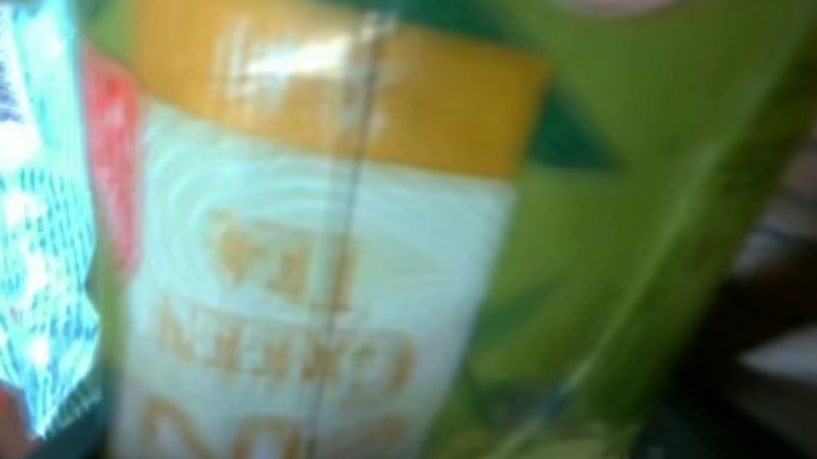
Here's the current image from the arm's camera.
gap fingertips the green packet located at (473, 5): 6.2 centimeters
